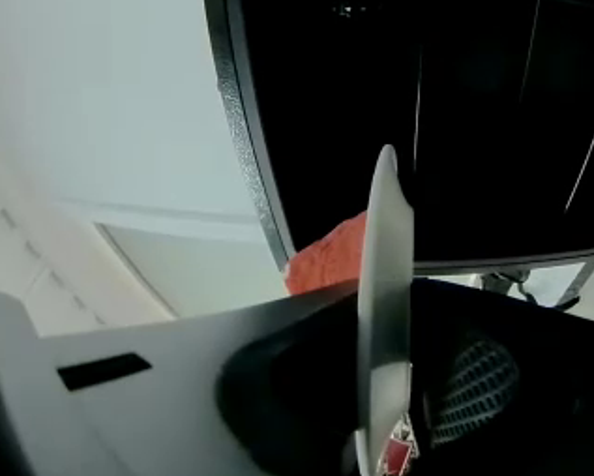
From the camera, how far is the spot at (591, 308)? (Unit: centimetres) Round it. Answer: Its depth is about 87 centimetres.
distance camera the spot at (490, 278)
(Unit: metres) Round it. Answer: 1.03 metres.
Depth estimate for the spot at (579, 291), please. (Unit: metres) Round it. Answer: That's 0.94 metres.
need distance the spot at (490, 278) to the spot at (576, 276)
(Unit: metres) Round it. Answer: 0.39 metres
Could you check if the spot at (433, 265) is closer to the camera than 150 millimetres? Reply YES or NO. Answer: NO
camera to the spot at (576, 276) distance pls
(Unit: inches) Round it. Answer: 33 inches.
